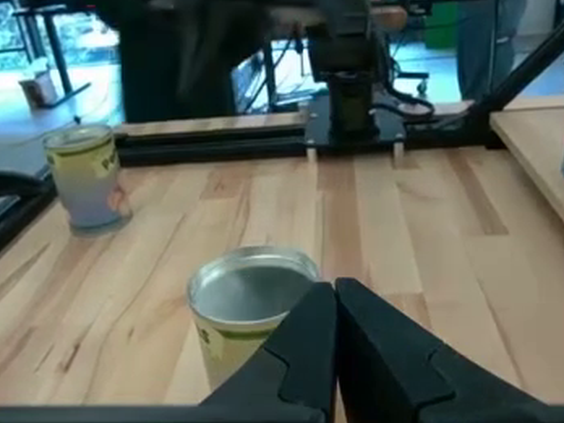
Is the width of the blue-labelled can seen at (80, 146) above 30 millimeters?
Yes
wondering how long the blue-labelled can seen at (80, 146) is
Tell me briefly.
The estimated length of the blue-labelled can seen at (80, 146) is 103 millimeters.
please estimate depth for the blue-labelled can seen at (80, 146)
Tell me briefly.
The blue-labelled can seen at (80, 146) is at a depth of 498 millimeters.
